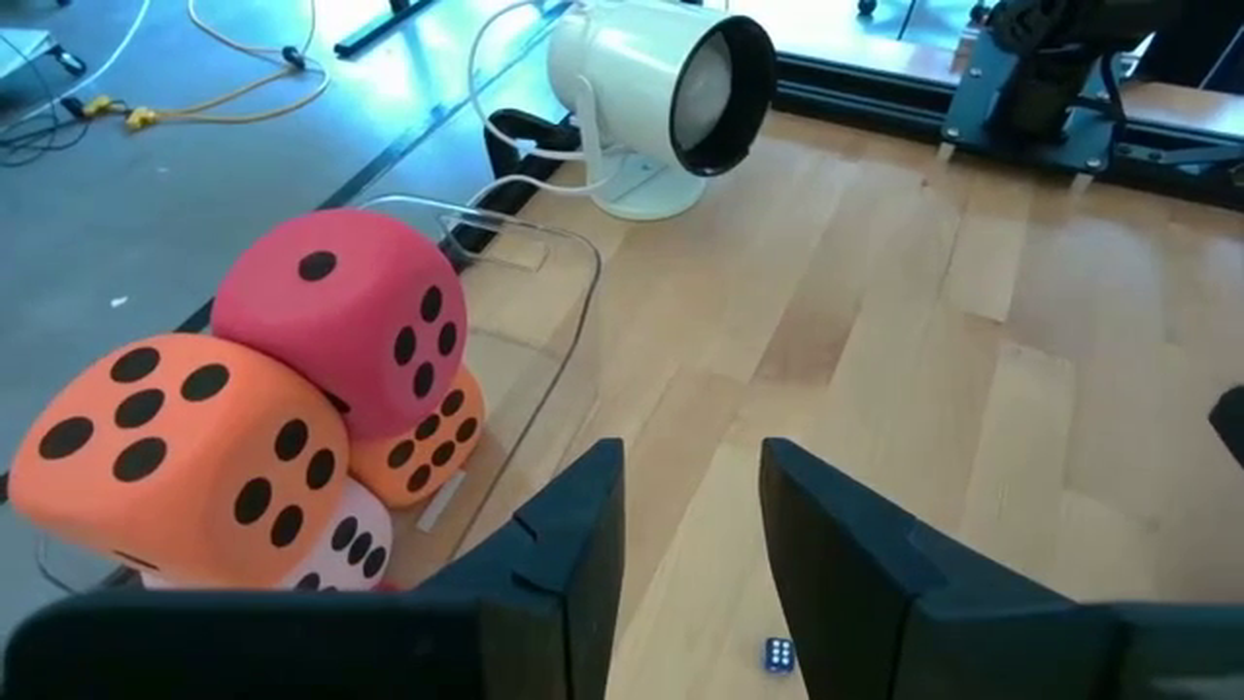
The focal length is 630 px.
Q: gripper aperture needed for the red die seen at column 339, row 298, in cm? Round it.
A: 10 cm
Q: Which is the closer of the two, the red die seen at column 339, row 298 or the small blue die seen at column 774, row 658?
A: the red die
